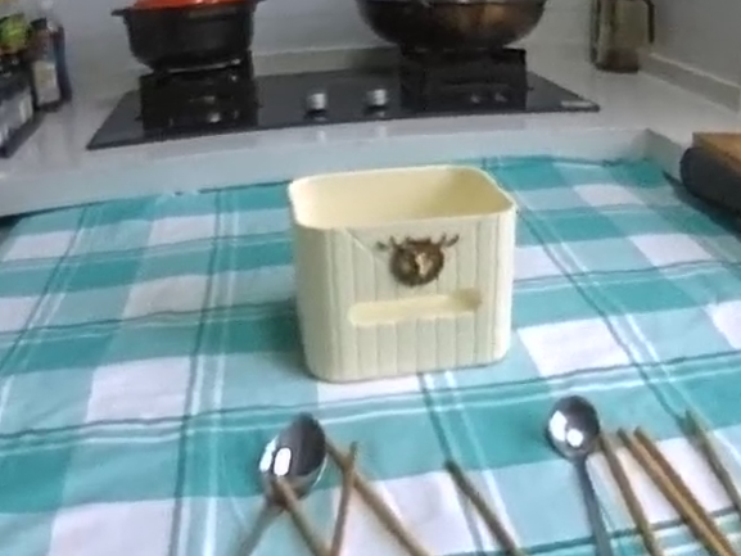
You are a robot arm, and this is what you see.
Input: Would the red-lidded pot at (199, 22) sit on the left once the photo is rotated through 180 degrees?
Output: No.
Input: Suppose the right side of the image were blacked out. Would the red-lidded pot at (199, 22) be hidden?
Output: No.
